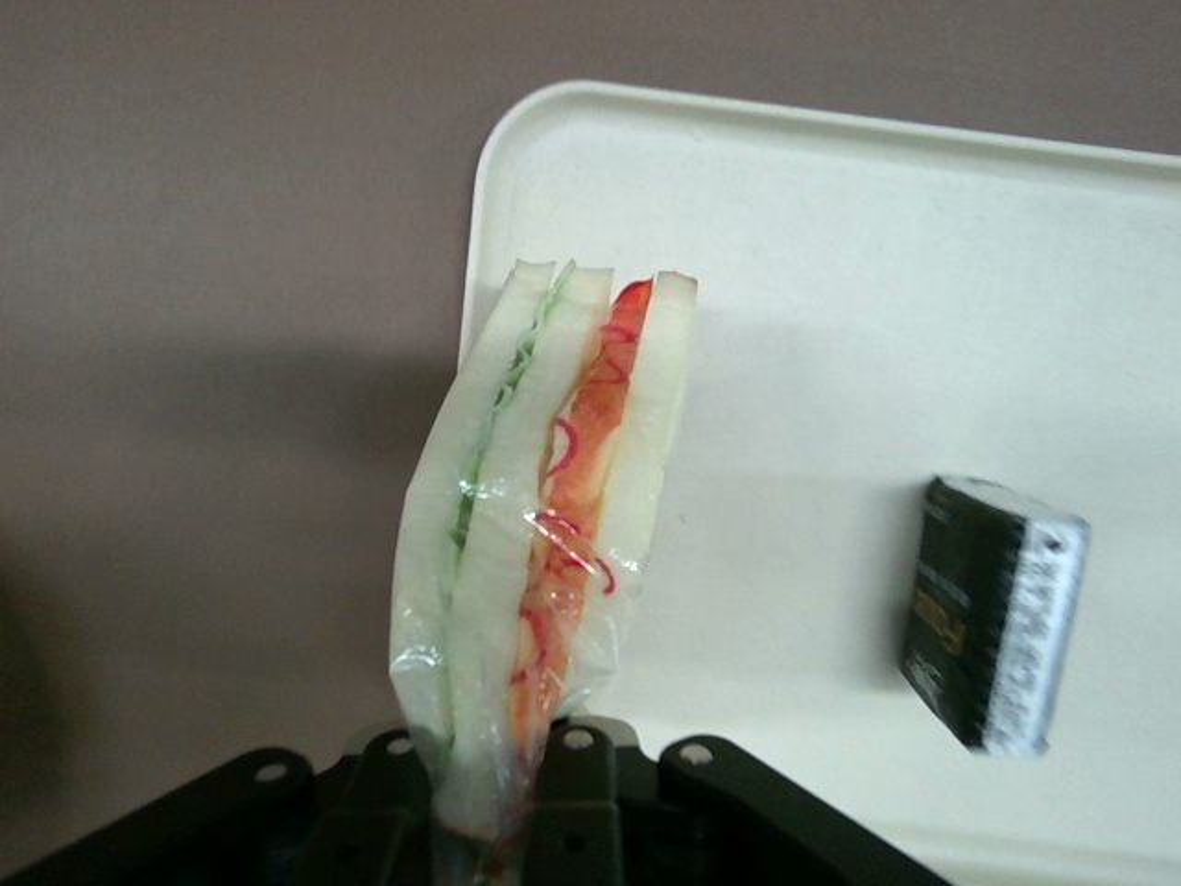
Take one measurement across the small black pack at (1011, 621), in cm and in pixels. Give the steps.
Physical span ≈ 5.4 cm
Edge pixels: (908, 605), (1069, 630)
Apparent span = √((1069 - 908)² + (630 - 605)²) = 163 px
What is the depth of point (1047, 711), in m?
0.211
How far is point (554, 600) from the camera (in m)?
0.124
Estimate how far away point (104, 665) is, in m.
0.278
